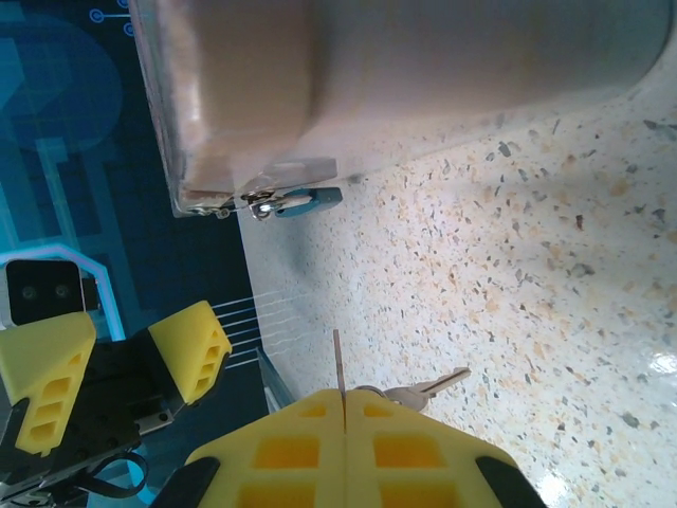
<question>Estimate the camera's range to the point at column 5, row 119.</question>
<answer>0.552 m</answer>
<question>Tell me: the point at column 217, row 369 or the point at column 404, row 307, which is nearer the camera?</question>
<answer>the point at column 404, row 307</answer>
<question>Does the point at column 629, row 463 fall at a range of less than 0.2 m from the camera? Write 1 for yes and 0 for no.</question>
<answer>1</answer>
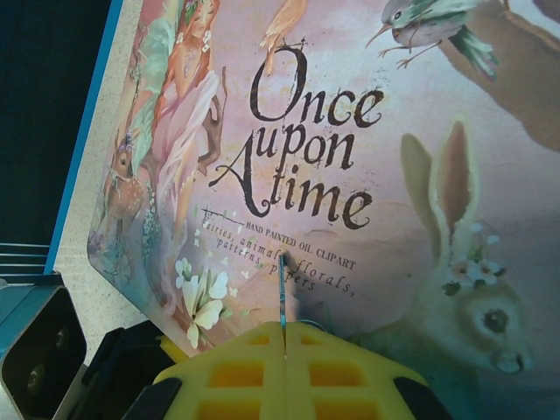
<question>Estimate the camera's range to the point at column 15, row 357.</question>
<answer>0.109 m</answer>
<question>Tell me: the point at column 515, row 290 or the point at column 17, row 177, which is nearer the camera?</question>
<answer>the point at column 515, row 290</answer>
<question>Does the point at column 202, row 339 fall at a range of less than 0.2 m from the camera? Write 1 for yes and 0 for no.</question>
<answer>1</answer>
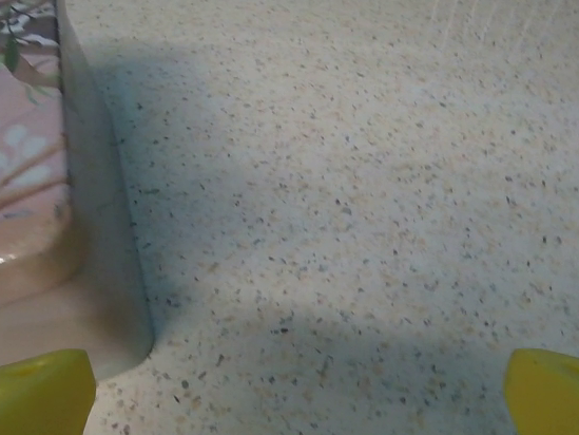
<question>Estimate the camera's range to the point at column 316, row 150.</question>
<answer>0.234 m</answer>
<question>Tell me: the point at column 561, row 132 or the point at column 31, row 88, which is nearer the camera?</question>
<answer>the point at column 31, row 88</answer>
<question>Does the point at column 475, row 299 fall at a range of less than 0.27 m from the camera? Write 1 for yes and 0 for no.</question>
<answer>1</answer>
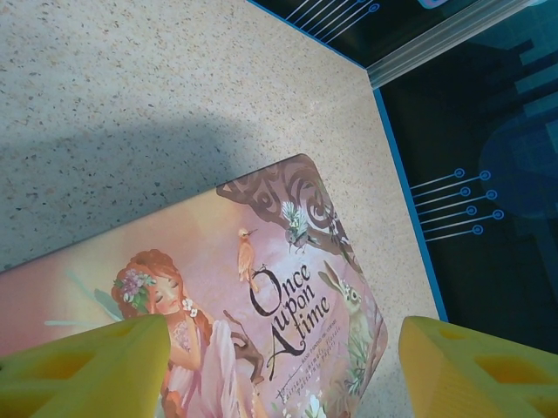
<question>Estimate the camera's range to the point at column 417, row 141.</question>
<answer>0.692 m</answer>
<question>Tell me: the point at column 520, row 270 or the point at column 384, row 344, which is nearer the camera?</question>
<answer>the point at column 384, row 344</answer>
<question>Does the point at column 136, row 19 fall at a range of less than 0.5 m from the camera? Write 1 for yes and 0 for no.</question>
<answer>1</answer>
